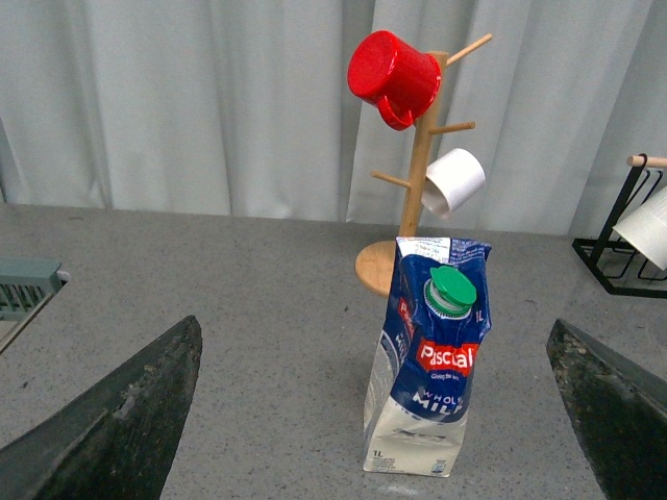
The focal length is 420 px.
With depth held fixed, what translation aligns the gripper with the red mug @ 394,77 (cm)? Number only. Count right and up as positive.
(+4.8, +1.8)
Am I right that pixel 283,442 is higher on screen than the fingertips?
no
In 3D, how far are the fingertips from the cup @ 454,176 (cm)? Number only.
44.7
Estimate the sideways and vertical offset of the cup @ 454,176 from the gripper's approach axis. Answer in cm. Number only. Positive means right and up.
(+14.0, -10.3)
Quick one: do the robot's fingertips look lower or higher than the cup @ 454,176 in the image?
lower
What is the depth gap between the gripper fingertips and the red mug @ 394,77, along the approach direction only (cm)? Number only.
34.3
